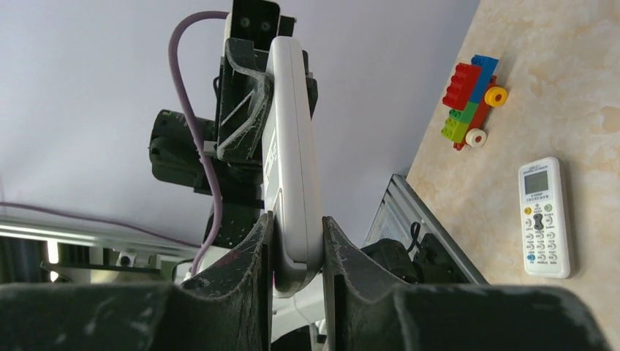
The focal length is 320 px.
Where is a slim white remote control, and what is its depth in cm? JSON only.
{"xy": [541, 197], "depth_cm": 35.1}
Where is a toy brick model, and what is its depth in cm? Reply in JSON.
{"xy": [474, 94], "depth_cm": 45.9}
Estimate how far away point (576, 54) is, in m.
0.36
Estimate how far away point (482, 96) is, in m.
0.46
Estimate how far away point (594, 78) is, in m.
0.34
